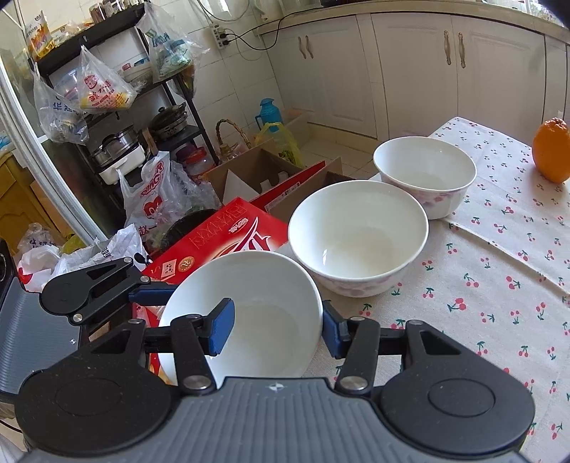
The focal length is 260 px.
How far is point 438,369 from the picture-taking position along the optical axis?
5.4 centimetres

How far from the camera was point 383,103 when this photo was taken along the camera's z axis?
106.9 centimetres

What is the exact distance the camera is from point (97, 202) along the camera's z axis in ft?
3.379

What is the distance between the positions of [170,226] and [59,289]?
82.4 centimetres

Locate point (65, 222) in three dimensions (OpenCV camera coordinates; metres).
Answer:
(-0.967, -0.098, 0.933)

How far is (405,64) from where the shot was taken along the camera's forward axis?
0.819m

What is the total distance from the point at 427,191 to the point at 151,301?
23.8 centimetres

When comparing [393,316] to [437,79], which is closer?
[393,316]

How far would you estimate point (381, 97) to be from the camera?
105.4 centimetres

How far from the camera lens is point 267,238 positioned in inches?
19.27

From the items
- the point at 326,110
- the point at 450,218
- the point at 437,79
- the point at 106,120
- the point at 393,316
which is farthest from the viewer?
the point at 326,110

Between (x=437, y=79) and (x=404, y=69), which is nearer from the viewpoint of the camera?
(x=437, y=79)

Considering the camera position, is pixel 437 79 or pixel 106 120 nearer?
pixel 437 79

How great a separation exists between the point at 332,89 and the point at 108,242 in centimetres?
131.0

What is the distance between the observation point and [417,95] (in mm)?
886

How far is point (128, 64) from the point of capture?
3.213 feet

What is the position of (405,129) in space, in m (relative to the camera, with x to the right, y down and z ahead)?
(0.614, -0.544, 1.063)

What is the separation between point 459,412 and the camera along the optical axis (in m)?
0.039

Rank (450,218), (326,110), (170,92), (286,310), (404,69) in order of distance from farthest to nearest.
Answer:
(326,110) → (170,92) → (404,69) → (450,218) → (286,310)

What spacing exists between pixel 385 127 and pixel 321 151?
44.8 cm

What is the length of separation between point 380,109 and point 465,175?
111.7 cm

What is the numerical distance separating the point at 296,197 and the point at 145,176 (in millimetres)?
629

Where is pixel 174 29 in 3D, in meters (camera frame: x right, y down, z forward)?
(-0.416, -0.881, 0.764)
